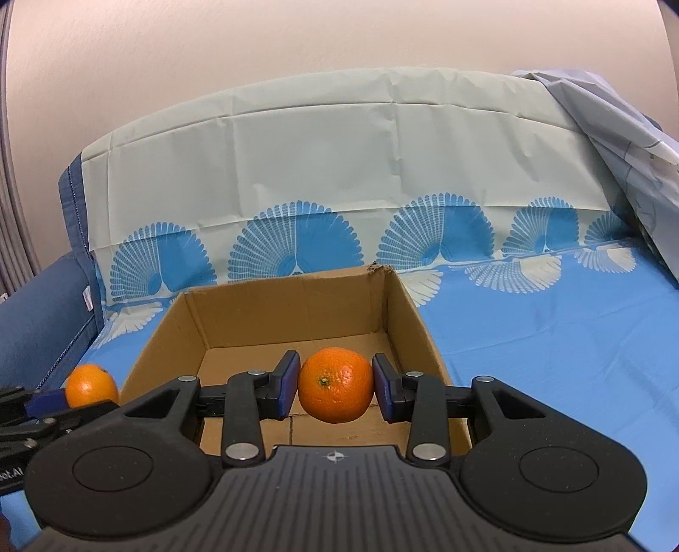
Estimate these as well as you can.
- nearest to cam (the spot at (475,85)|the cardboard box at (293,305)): cardboard box at (293,305)
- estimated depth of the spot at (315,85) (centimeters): 54.0
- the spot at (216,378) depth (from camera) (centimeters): 39.0
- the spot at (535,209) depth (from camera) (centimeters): 61.8
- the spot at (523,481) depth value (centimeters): 4.4
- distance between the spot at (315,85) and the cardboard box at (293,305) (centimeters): 44.1
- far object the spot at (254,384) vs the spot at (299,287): spot at (299,287)
